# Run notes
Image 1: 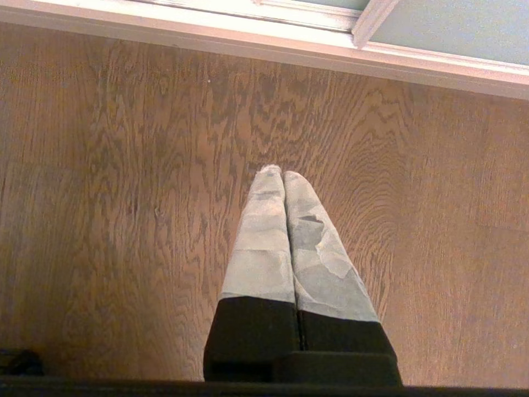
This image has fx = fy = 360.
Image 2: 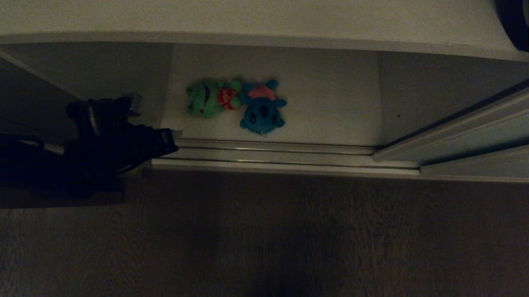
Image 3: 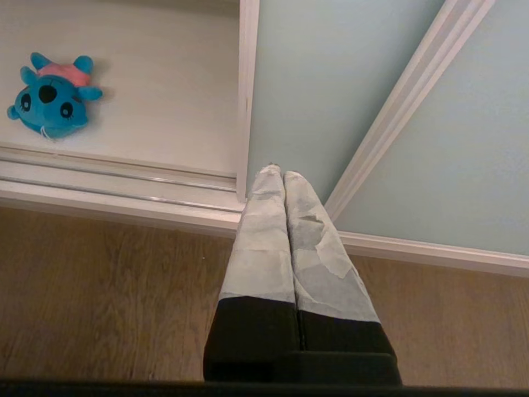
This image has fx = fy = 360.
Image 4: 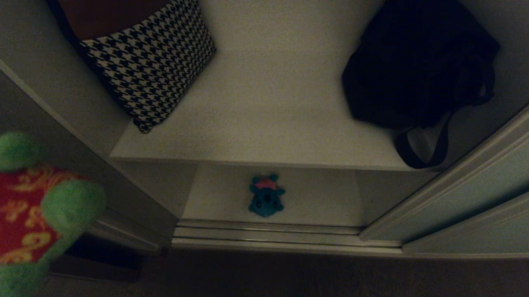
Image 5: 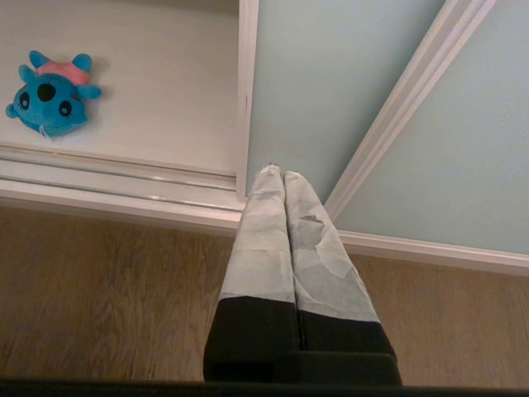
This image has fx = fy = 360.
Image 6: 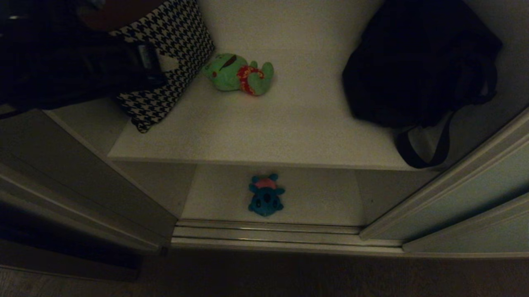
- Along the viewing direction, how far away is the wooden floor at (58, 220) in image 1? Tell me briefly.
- Maybe 21.5 inches.
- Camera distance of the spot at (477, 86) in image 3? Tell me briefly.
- Depth: 12.4 inches.
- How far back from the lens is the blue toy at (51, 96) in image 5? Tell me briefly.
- 24.1 inches, roughly.
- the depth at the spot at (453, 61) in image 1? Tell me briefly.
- 19.9 inches from the camera.
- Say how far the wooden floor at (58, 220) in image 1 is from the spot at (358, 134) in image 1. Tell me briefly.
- About 19.6 inches.
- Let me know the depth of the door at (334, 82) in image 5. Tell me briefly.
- The depth is 14.5 inches.
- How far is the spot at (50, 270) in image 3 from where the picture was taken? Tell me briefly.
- It's roughly 25.3 inches from the lens.
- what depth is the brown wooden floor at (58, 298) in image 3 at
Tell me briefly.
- Around 24.6 inches.
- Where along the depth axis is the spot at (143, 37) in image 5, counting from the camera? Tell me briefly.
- The spot at (143, 37) in image 5 sits about 30.5 inches away.
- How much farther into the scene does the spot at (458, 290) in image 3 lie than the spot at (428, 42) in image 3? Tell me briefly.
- I'd say 16.6 inches.
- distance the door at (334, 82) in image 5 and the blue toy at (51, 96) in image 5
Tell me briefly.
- Roughly 20.3 inches.
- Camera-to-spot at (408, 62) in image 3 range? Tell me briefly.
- Looks like 13.2 inches.
